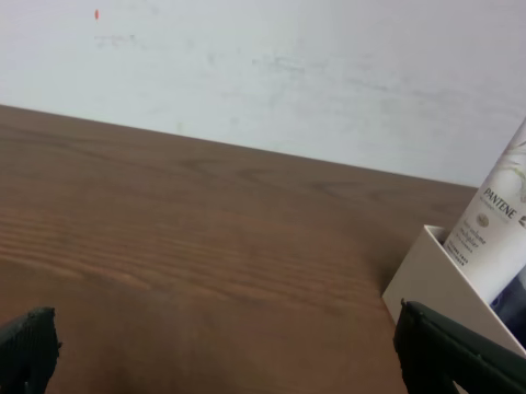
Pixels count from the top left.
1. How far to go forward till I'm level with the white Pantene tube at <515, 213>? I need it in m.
The white Pantene tube at <515, 213> is 0.137 m ahead.
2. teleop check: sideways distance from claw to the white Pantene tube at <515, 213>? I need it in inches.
My estimate is 7.8 in to the right.
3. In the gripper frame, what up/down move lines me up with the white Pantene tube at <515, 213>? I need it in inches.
The TCP, moving up or down in the gripper's frame to center on the white Pantene tube at <515, 213>, needs to go 1.6 in down.
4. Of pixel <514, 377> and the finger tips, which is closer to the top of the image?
The finger tips are closer to the top edge than pixel <514, 377>.
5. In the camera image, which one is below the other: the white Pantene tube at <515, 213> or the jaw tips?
The jaw tips appear below the white Pantene tube at <515, 213> in the camera image.
